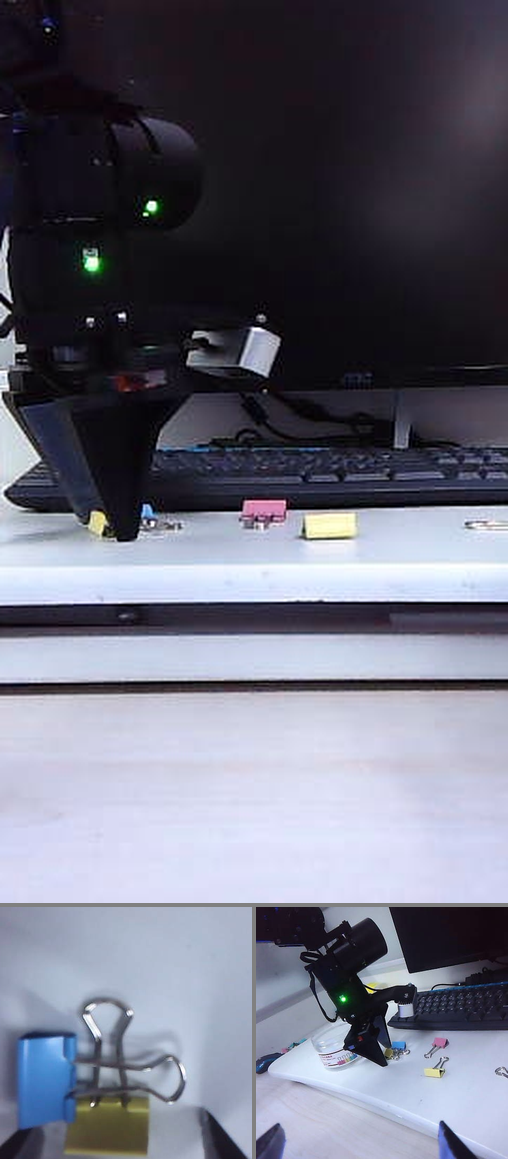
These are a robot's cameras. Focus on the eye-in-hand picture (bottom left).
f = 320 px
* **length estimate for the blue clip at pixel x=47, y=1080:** 2.6 cm
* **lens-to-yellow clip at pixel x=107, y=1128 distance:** 9.7 cm
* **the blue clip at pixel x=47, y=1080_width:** 1.6 cm
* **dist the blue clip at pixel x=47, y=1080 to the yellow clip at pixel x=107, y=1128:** 2.3 cm
